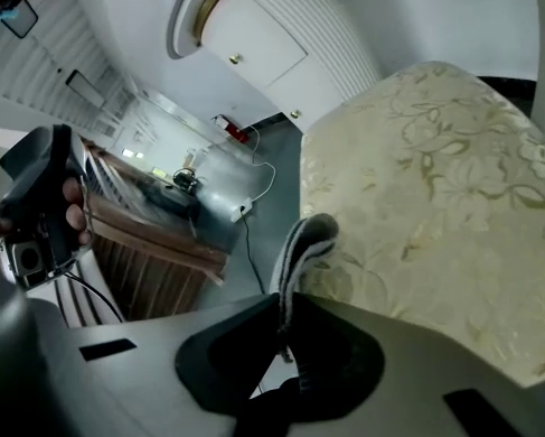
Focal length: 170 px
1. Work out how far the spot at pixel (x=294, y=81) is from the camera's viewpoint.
approx. 33.8 centimetres
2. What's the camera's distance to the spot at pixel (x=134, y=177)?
approx. 205.2 centimetres
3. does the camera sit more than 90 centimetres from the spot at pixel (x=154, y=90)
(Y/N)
Y
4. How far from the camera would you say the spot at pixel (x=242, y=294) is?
approx. 88.0 centimetres
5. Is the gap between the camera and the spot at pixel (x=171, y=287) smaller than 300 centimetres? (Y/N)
Y
